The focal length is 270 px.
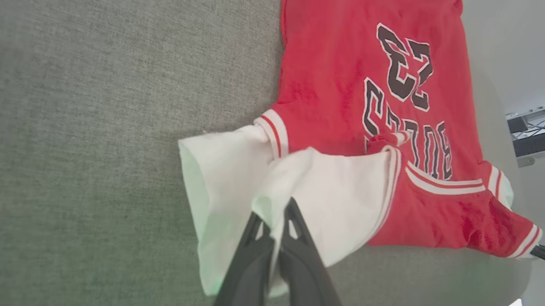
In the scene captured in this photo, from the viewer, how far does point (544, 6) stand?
2.337ft

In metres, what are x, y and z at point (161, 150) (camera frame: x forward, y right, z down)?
(0.132, -0.053, -0.001)

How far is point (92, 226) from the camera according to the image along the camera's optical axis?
0.364 ft

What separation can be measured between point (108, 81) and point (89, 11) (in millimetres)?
34

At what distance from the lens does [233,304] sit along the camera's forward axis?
0.193 feet

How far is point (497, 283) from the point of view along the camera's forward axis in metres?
0.340

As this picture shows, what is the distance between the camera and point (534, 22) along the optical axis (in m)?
0.764

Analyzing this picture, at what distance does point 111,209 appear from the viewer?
0.380ft

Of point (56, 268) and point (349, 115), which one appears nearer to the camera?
point (56, 268)

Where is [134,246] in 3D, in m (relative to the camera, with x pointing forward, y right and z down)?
(0.118, -0.061, 0.041)

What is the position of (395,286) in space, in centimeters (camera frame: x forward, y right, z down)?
(21.5, 10.3, 11.2)

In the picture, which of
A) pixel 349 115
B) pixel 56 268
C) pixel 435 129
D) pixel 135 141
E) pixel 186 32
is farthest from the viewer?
pixel 435 129

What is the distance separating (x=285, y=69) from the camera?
181 mm

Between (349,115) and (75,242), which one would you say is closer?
(75,242)

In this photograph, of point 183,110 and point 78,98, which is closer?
point 78,98

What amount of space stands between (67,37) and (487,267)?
0.466 metres

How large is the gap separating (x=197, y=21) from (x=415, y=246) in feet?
0.802

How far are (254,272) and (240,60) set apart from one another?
0.134m

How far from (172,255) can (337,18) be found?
0.641 feet

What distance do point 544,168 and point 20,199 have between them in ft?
5.720

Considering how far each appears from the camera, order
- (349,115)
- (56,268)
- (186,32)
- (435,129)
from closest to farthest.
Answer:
(56,268) → (186,32) → (349,115) → (435,129)

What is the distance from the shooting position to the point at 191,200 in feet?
0.415

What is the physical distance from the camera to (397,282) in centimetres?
21.6
